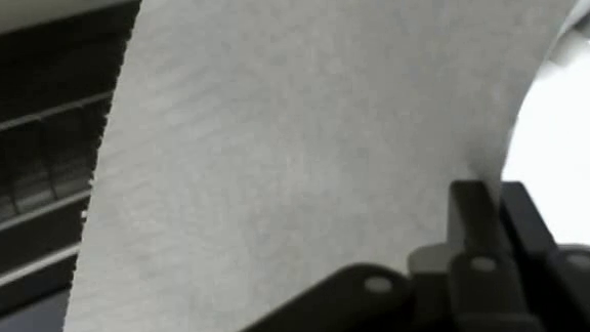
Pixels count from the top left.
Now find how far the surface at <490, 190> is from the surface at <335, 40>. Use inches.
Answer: Approx. 2.1 in.
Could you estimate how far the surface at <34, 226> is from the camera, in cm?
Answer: Approx. 37.8 cm.
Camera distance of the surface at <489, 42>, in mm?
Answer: Approx. 160 mm.
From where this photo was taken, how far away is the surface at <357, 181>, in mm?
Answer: Approx. 185 mm.
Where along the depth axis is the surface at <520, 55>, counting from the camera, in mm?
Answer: Approx. 157 mm.
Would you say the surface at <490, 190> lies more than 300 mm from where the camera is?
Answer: No.
